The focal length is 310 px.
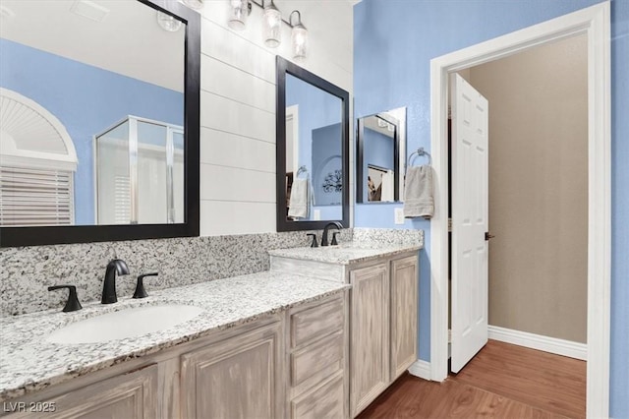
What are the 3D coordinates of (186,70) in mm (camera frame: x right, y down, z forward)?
(-608, -660, 1481)

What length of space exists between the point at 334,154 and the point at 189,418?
1.90 meters

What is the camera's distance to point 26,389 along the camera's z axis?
63 cm

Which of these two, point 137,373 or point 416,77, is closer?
point 137,373

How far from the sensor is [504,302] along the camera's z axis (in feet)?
9.35

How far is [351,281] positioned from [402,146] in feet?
3.99

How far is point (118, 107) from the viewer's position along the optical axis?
1282mm

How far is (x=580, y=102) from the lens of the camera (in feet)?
8.25

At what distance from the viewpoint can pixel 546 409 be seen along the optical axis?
1.85m

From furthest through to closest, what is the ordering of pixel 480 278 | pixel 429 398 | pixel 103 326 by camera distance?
pixel 480 278 > pixel 429 398 > pixel 103 326

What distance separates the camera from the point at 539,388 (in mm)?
2078

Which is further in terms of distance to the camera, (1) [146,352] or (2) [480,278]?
(2) [480,278]

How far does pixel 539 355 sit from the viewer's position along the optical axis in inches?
101

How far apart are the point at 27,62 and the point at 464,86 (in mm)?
2509

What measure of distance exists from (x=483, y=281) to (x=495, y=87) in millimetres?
1801

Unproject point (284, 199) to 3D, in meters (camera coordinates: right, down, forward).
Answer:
(-0.19, -0.06, 1.96)

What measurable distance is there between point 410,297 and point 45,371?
1.90m

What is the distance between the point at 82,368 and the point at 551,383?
8.91 ft

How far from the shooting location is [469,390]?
2045 mm

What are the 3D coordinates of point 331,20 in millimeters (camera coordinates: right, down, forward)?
(131, -1436, 2371)

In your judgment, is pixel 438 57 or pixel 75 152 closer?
pixel 75 152

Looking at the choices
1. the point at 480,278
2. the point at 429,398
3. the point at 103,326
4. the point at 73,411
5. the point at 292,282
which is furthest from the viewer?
the point at 480,278

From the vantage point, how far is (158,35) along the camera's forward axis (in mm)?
1415
